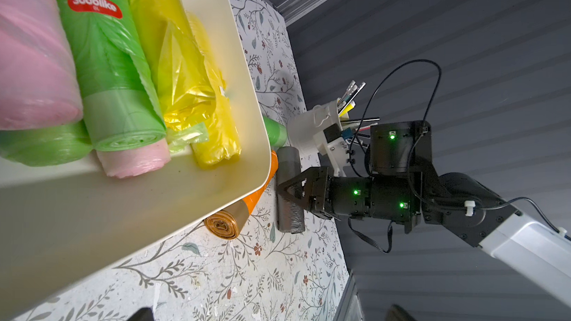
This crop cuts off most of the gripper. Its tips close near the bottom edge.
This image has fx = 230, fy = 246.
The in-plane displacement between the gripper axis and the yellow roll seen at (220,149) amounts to 5.2 centimetres left and 0.6 centimetres up.
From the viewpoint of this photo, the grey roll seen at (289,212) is 40.4 centimetres away.
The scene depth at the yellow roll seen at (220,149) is 25.8 centimetres.
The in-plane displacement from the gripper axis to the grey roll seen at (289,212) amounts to 3.9 centimetres right and 13.3 centimetres down.
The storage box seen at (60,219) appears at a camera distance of 16.4 centimetres.
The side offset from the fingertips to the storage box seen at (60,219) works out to 14.5 centimetres left.
